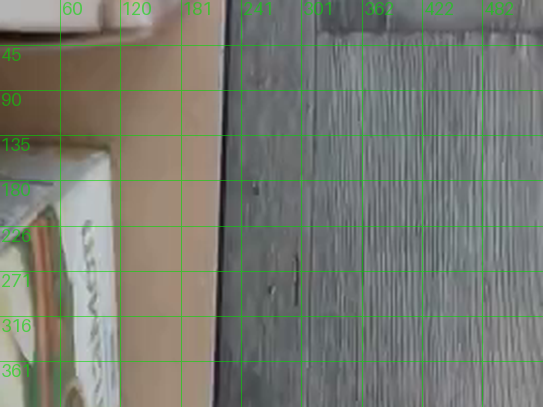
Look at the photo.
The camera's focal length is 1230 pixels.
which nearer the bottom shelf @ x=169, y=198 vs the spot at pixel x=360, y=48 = bottom shelf @ x=169, y=198
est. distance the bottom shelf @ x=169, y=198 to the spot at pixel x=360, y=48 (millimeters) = 103
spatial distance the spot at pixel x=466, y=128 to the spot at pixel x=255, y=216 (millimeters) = 75
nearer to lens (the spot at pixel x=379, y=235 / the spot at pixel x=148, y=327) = spot at pixel x=148, y=327
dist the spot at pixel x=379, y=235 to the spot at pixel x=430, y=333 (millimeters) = 39
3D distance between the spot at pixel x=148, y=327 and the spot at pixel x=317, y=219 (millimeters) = 95
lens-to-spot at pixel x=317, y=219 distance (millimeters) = 419
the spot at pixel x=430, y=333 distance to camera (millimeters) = 428
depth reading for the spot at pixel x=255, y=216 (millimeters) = 419
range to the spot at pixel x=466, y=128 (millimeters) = 413
